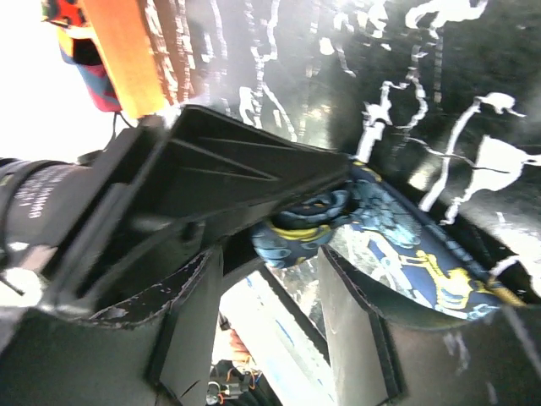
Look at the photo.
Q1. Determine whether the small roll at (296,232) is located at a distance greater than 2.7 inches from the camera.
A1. yes

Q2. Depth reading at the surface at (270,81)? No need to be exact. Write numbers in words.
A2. seven inches

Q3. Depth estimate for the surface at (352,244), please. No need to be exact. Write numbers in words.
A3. eight inches

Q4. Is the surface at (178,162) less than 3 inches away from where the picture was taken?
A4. no

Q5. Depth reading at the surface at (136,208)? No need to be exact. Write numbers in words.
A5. five inches

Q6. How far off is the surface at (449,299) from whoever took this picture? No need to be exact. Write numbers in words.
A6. five inches

